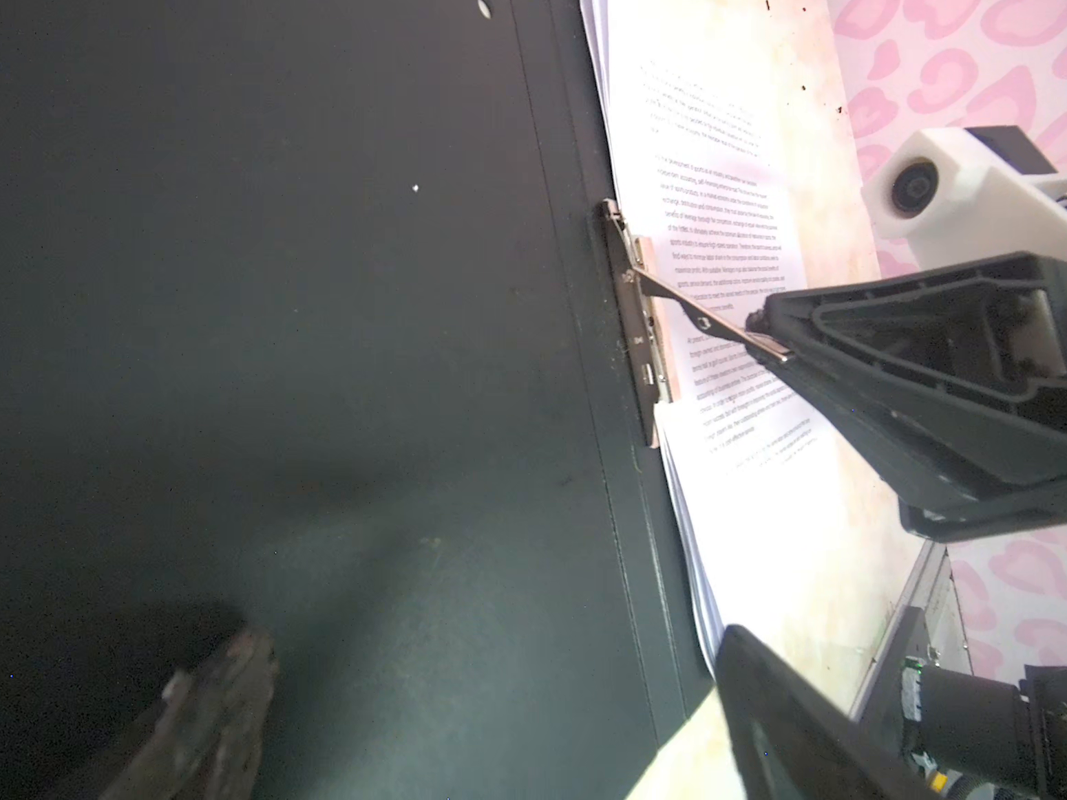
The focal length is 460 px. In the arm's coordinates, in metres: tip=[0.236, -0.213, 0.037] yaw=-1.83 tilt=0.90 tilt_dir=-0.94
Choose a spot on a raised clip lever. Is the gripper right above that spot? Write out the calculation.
Raised clip lever: at (703, 324)
Where the gripper would land: (407, 618)
Error right in the image ≈ 0.120 m
Error up in the image ≈ 0.091 m
Image right, in the arm's axes = (cos(yaw), sin(yaw)) = (cos(-1.83), sin(-1.83)) = (-0.256, -0.967)
Image up, in the arm's axes = (-sin(yaw), cos(yaw)) = (0.967, -0.256)
Move = error right * image right + error up * image up = 0.120 * (-0.256, -0.967) + 0.091 * (0.967, -0.256) = (0.057, -0.139) m
Target = tip + move = (0.236, -0.213) + (0.057, -0.139) = (0.293, -0.352) m
Length of the move = sqrt(0.057^2 + (-0.139)^2) = 0.150 m
Lined up (within 0.02 m)? 0.150 >= 0.02, so no
